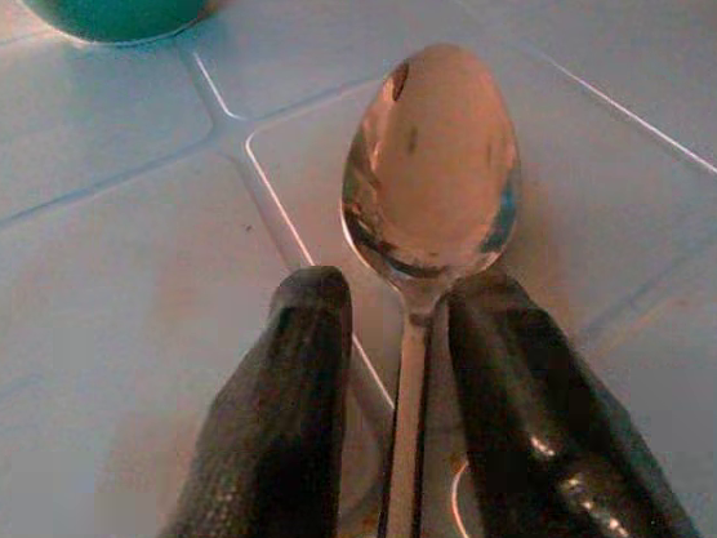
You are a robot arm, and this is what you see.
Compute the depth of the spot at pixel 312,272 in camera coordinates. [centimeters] 9.3
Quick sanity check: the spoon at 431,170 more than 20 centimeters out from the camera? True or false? false
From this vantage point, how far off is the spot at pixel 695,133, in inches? 6.2
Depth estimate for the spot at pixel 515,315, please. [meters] 0.078
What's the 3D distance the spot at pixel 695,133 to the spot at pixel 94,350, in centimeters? 17.5
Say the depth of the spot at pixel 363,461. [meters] 0.091
